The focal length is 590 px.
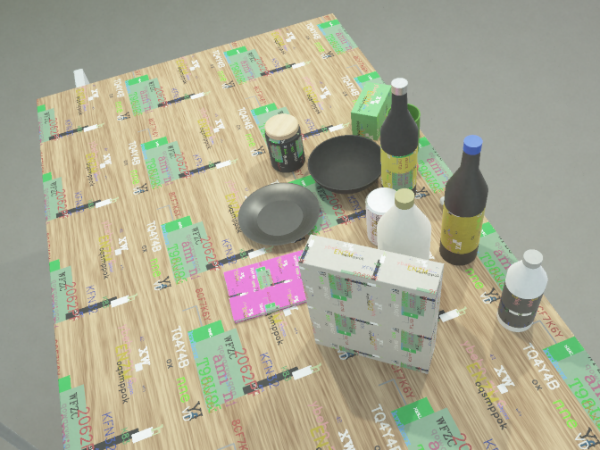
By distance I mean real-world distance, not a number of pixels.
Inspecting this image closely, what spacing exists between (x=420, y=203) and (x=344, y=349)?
392 millimetres

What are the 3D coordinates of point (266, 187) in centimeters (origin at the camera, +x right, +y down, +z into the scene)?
(-7.6, -8.4, 133.9)

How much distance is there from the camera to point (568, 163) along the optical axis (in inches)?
92.21

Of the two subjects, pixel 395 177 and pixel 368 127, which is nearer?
pixel 395 177

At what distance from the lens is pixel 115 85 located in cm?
170.0

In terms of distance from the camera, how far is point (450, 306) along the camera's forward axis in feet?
3.628

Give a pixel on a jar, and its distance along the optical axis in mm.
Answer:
(285,143), 1310 mm

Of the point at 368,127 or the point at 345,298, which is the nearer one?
the point at 345,298

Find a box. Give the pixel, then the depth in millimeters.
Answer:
(370, 110), 1380 millimeters

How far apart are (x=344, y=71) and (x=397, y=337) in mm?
891

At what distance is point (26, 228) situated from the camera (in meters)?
2.491

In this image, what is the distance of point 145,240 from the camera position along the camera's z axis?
1310 mm

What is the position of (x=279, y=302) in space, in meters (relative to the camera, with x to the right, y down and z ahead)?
(-0.041, 0.151, 1.151)

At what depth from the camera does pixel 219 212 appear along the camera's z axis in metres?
1.336

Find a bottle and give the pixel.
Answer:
(399, 142)

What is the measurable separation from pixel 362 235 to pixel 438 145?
1392mm

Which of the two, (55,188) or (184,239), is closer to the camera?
(184,239)

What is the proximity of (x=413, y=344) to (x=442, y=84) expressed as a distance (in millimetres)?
2053

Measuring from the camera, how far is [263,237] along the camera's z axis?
4.133ft

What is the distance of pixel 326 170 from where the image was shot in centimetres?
136.4
